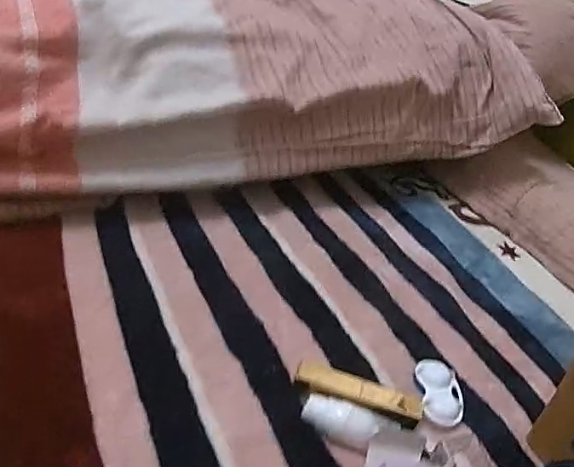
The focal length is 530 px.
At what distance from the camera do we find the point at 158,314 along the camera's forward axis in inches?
14.83

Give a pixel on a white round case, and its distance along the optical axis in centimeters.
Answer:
[439,391], 35.1 centimeters

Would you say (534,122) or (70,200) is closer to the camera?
(70,200)

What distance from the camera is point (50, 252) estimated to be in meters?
0.41

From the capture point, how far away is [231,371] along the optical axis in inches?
13.26

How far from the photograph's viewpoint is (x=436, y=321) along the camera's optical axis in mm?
446

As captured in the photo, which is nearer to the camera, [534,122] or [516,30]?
[534,122]

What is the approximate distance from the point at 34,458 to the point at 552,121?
0.67 metres

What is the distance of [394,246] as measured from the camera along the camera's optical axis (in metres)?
0.56

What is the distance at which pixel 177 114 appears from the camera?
18.96 inches

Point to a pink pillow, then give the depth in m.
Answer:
(556,35), 0.659 m

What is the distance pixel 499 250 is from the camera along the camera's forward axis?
61.3 cm

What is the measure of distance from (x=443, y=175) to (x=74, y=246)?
51.9 centimetres

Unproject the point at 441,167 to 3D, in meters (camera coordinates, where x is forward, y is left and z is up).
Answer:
(0.740, -0.223, 0.102)

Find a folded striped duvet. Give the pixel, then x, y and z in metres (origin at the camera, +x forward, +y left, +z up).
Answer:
[54,77], at (0.445, 0.216, 0.155)

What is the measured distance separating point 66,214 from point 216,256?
0.15 m

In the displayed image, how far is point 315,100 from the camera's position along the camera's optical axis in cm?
54.8

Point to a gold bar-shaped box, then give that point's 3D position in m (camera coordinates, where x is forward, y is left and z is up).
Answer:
[360, 393], at (0.324, -0.048, -0.103)

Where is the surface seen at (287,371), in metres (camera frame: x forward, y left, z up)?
(0.350, 0.000, -0.094)

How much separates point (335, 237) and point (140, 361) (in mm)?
274

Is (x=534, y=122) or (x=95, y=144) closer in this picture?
(x=95, y=144)
